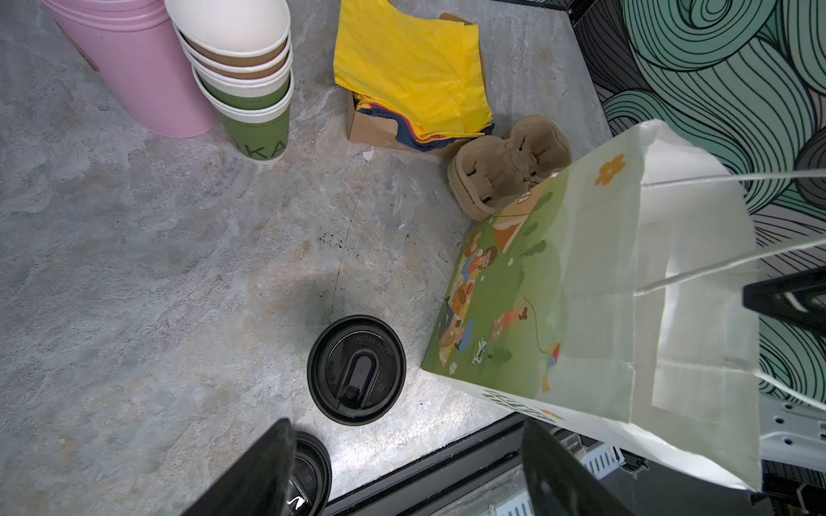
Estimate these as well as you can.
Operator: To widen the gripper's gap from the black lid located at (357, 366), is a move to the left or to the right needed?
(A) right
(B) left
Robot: (A) right
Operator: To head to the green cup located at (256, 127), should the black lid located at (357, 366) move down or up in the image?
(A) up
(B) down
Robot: (A) up
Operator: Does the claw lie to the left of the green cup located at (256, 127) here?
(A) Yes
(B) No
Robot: (B) No
